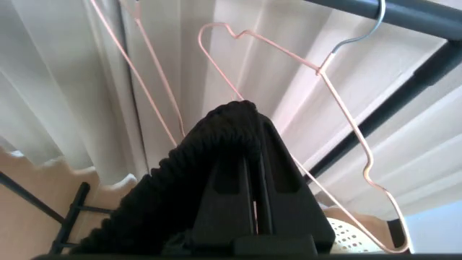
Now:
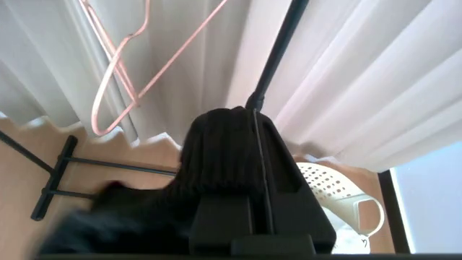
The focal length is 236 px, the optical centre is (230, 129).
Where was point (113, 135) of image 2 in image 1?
[126, 182]
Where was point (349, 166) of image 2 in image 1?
[360, 214]
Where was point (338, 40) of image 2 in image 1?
[362, 116]
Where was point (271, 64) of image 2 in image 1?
[324, 167]
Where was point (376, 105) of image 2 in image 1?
[391, 165]
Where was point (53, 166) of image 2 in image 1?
[64, 216]
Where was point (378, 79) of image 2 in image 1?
[395, 145]
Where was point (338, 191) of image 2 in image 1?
[354, 245]
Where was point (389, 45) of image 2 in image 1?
[408, 122]
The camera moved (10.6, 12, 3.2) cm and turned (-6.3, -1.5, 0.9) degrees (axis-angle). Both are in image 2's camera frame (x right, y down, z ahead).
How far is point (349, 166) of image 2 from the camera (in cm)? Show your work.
In image 1: (360, 214)
Lens distortion: small
Without the rotation = (360, 214) rotated by (6.3, 1.5, -0.9) degrees = (365, 185)
Disparity in y = 185 - 166 = 19 px
Pixels from centre = 185 - 129 = 56 px
Depth = (focal length * move down - pixels from centre * move ahead) / disparity = (236 * 12 - 56 * 3.2) / 19 = (2832 - 179.2) / 19 = 2652.8 / 19 = 139.6 cm
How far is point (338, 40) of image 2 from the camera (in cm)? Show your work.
In image 1: (362, 116)
Lens distortion: small
Without the rotation = (362, 116) rotated by (6.3, 1.5, -0.9) degrees = (372, 87)
Disparity in y = 87 - 40 = 47 px
Pixels from centre = 87 - 129 = -42 px
Depth = (focal length * move down - pixels from centre * move ahead) / disparity = (236 * 12 - (-42) * 3.2) / 47 = (2832 - (-134.4)) / 47 = 2966.4 / 47 = 63.1 cm
